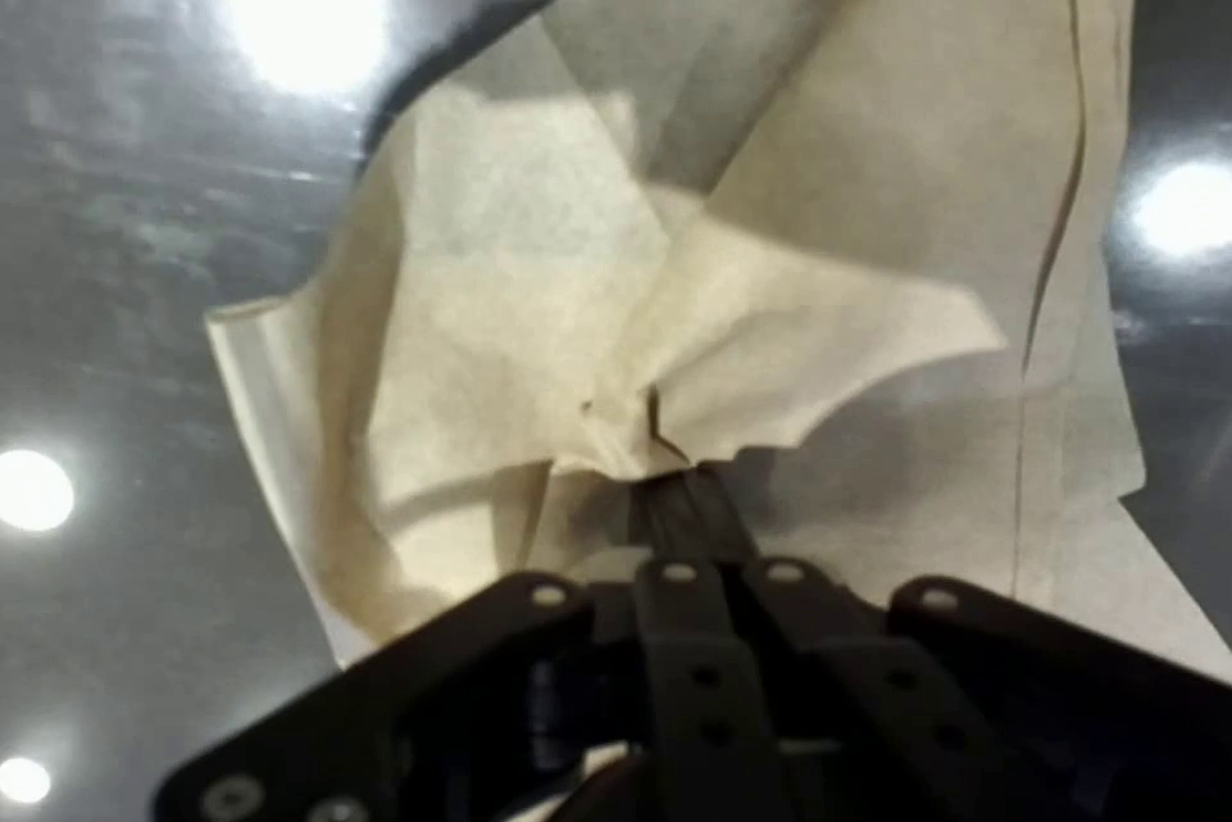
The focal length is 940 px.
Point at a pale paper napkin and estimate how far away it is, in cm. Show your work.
Location: (714, 241)
Opposite edges: (212, 336), (1101, 276)
Size in pixels = √((1101 − 212)² + (336 − 276)²) = 891 px
Actual size ≈ 14.8 cm
Depth = focal length × actual size ÷ size in pixels = 940 × 14.8 ÷ 891 = 15.6 cm
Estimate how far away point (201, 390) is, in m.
0.172
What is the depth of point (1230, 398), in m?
0.163
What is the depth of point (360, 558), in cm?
17.4
